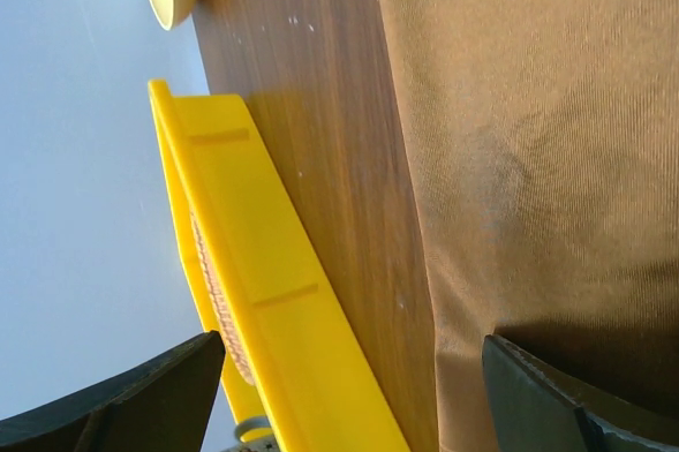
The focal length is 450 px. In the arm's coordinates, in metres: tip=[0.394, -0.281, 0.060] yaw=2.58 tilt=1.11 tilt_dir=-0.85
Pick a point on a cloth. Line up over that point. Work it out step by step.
Cloth: pixel (570, 117)
Going straight down, the gripper lands at: (454, 308)
Error right in the image ≈ 0.028 m
Error up in the image ≈ 0.076 m
Image right, in the arm's axes = (cos(yaw), sin(yaw)) = (cos(2.58), sin(2.58)) = (-0.846, 0.533)
Image up, in the arm's axes = (-sin(yaw), cos(yaw)) = (-0.533, -0.846)
Move = error right · image right + error up · image up = 0.028 · (-0.846, 0.533) + 0.076 · (-0.533, -0.846) = (-0.064, -0.049) m
New position = tip + move = (0.394, -0.281) + (-0.064, -0.049) = (0.330, -0.330) m
Distance to move = √((-0.064)² + (-0.049)²) = 0.081 m
Lined up to begin with (within 0.02 m)? 0.081 ≥ 0.02, so no
